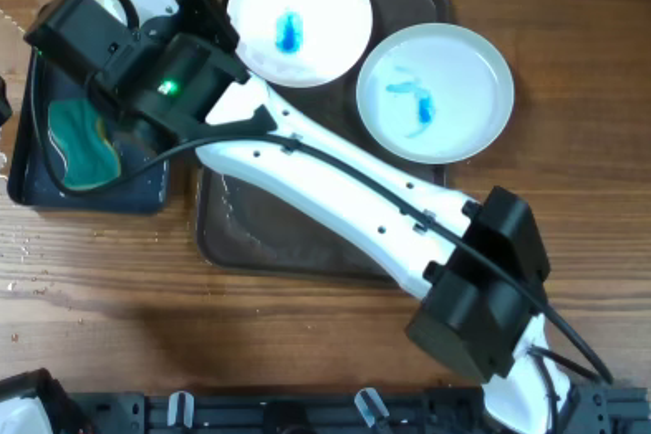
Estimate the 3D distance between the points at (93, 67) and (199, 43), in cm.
8.7
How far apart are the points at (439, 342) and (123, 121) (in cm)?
25.6
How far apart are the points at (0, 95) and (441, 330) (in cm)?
39.9
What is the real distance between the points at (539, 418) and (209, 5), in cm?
44.3
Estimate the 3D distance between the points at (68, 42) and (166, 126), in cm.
10.1
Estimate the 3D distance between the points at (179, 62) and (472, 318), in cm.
24.8
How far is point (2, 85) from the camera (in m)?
0.661
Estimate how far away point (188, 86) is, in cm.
50.4
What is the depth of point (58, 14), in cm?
52.8
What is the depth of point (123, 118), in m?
0.530
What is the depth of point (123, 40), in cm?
54.7
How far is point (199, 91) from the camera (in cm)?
50.2
